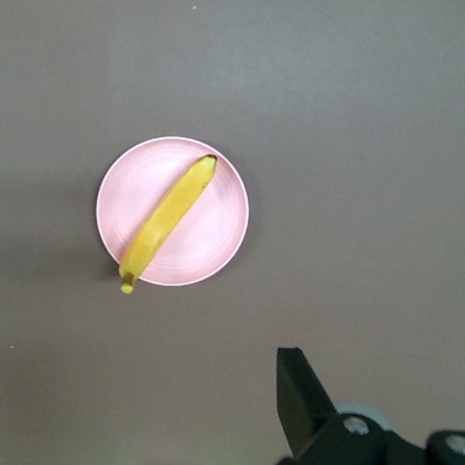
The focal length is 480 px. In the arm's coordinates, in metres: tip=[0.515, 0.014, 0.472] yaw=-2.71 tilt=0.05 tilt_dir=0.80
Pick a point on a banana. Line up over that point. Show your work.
Banana: pixel (180, 198)
Spot straight below the gripper: (172, 183)
Offset right in the picture ≈ 0.012 m
Offset up in the picture ≈ -0.015 m
Picture right, in the arm's axes = (cos(yaw), sin(yaw)) = (cos(-2.71), sin(-2.71)) = (-0.908, -0.418)
Picture up, in the arm's axes = (-sin(yaw), cos(yaw)) = (0.418, -0.908)
Move = offset right · picture right + offset up · picture up = 0.012 · (-0.908, -0.418) + (-0.015) · (0.418, -0.908) = (-0.017, 0.009) m
New position = tip + move = (0.515, 0.014) + (-0.017, 0.009) = (0.498, 0.023) m
Length of the move = √((-0.017)² + 0.009²) = 0.019 m
Already lined up (within 0.02 m)? 0.019 < 0.02, so yes
